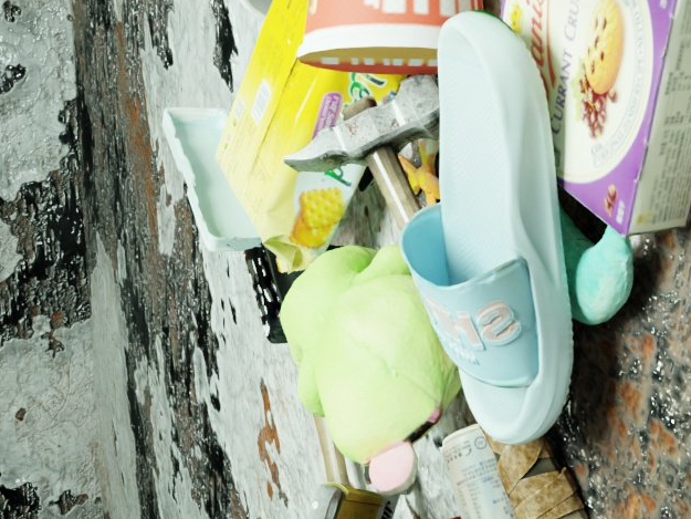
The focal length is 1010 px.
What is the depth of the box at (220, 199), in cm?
96.0
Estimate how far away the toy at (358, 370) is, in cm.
75.1
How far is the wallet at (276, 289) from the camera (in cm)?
88.2
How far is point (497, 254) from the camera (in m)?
0.524
